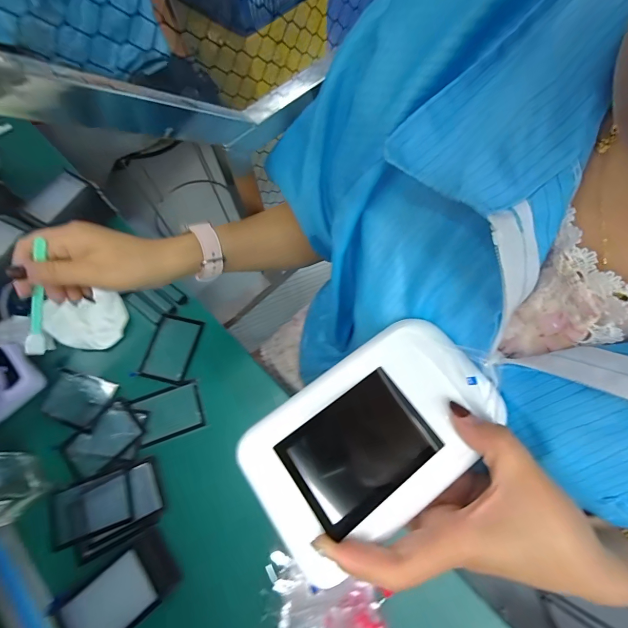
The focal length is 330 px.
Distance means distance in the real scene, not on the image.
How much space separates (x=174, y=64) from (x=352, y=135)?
15.3 centimetres

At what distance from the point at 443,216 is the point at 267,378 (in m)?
0.276

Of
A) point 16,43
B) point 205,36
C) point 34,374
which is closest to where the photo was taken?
point 16,43

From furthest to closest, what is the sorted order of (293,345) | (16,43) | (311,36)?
(293,345), (311,36), (16,43)

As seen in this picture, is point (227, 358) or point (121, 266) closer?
point (121, 266)

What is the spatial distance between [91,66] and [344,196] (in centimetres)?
18.5

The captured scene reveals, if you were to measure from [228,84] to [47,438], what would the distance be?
41.8cm

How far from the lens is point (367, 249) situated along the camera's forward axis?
0.773 ft

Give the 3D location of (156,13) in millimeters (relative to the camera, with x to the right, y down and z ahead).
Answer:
(-104, -200, 221)

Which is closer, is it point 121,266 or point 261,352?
point 121,266

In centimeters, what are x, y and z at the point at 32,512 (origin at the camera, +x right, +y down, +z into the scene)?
(-29.4, 20.8, 34.7)

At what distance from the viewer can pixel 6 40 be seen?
0.183 metres

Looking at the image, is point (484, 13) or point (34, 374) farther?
point (34, 374)

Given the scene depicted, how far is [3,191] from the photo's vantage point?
0.446 m

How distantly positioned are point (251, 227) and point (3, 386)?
0.321 metres

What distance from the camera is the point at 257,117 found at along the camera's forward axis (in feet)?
1.053

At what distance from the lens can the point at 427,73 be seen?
16.6cm

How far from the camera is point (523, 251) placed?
0.147m

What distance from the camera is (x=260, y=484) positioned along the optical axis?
192mm

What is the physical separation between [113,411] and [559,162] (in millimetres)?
450

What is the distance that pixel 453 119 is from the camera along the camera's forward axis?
0.534ft

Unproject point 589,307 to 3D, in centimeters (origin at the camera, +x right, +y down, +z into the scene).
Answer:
(11.9, -0.3, 14.4)

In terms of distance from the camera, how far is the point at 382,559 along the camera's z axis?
0.537ft
